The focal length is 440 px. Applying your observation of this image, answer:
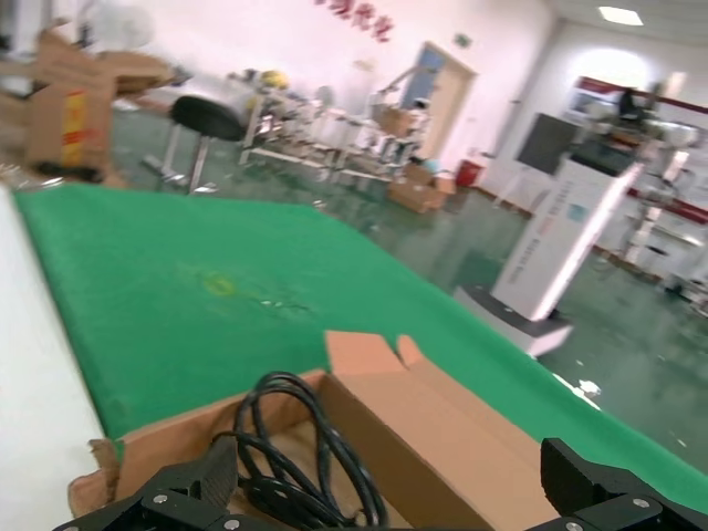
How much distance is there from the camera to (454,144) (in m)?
6.647

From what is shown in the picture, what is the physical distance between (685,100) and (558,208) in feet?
16.253

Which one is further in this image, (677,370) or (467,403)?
(677,370)

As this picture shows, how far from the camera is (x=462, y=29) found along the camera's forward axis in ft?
18.801

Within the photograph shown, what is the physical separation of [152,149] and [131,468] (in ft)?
12.351

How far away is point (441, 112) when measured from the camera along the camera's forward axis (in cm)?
627.2

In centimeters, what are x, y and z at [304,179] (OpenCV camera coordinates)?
(-53.9, -92.4, 453.6)

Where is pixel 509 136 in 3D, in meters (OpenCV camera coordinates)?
(2.433, -2.093, 6.866)

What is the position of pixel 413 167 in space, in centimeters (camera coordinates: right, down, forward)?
(68.0, -120.5, 519.7)

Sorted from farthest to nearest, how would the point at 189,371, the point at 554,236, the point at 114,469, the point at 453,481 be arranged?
the point at 554,236, the point at 189,371, the point at 453,481, the point at 114,469

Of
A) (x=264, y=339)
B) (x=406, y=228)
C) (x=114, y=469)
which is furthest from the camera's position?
(x=406, y=228)

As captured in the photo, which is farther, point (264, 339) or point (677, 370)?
point (677, 370)

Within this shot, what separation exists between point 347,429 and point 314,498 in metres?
0.100

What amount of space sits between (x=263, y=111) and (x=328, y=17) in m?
1.294

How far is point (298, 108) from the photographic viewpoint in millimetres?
4505

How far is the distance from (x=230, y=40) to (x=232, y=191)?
5.722 ft

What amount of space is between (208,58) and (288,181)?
4.586 ft

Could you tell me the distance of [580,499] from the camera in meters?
0.118

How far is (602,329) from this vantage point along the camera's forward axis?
3516 millimetres

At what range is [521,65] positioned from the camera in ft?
21.765

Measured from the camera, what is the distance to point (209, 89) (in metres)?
4.270

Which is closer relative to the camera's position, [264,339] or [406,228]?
[264,339]

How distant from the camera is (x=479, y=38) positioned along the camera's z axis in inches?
234.34
